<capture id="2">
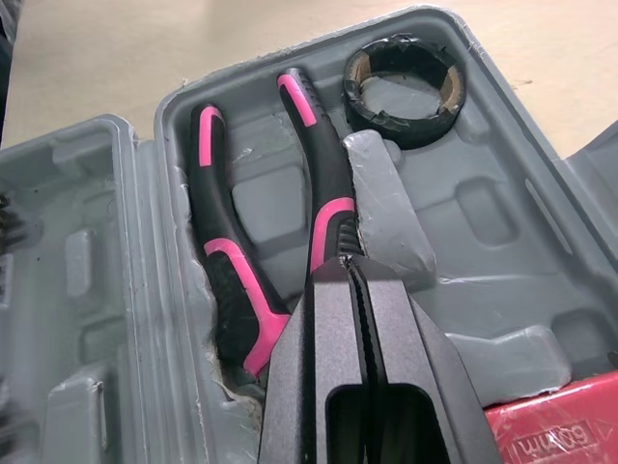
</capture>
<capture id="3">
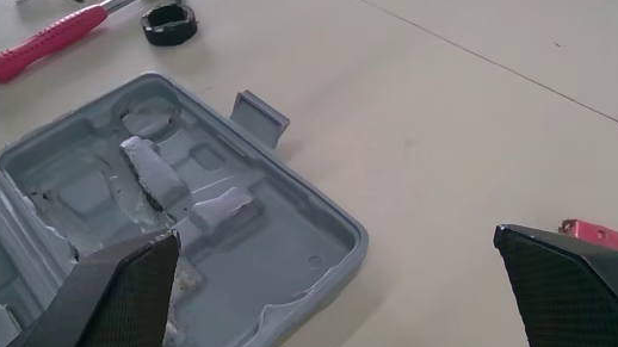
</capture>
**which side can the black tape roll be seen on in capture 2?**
Right.

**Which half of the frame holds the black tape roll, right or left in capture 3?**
Left.

